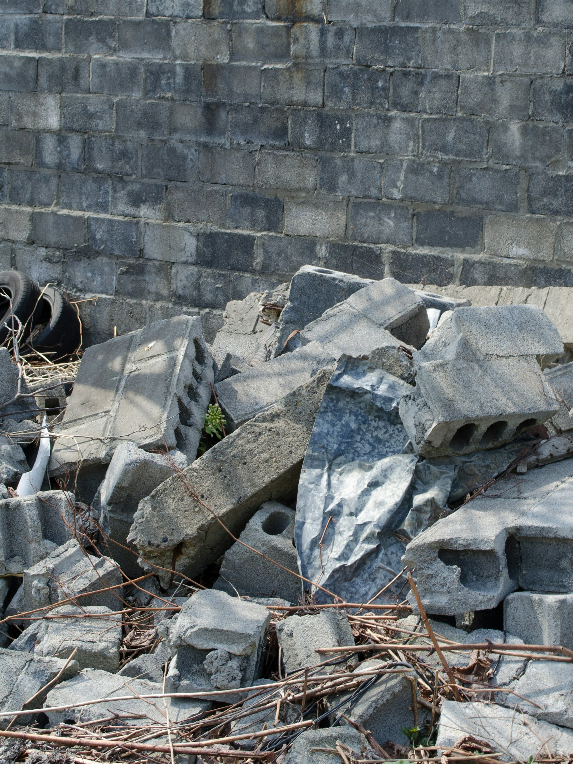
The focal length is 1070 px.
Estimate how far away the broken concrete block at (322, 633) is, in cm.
352.3
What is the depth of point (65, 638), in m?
3.82
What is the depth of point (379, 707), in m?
3.26
